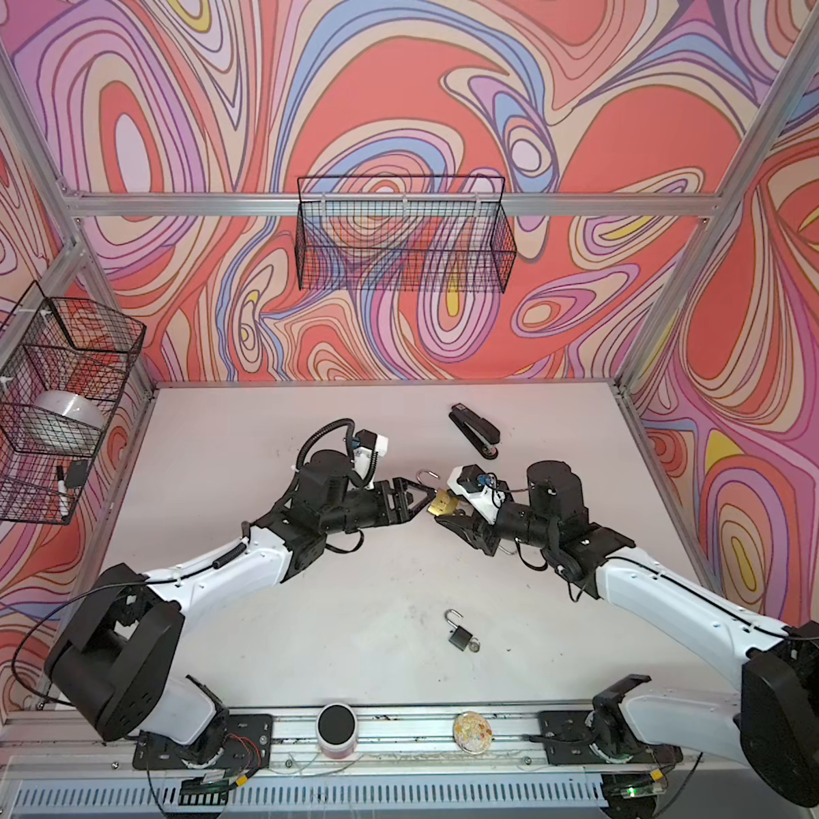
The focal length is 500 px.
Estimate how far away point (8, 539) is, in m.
0.786
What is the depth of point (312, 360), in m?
1.232
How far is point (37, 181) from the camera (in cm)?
86.1
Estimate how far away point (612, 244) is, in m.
1.028
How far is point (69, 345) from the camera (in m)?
0.897
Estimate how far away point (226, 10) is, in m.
0.739
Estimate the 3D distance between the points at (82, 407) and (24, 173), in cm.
42.9
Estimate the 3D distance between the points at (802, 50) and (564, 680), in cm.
104.2
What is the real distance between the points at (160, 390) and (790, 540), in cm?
129.9
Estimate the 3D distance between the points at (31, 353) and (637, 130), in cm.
107.1
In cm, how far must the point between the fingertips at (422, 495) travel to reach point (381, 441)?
11.2
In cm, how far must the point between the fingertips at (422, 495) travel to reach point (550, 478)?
21.5
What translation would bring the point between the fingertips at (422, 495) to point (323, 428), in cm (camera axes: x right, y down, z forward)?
-14.6, -10.6, -16.9
